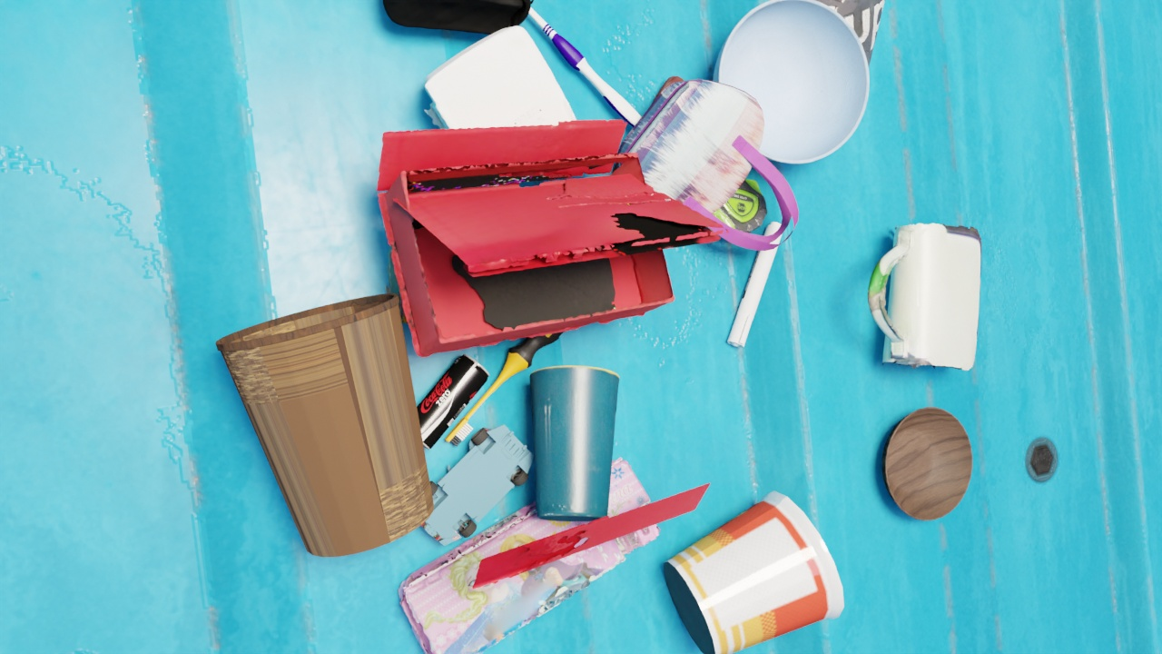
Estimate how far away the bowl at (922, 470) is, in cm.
89.3
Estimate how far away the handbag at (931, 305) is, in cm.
85.1
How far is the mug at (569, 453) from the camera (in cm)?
70.4
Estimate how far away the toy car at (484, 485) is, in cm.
71.0
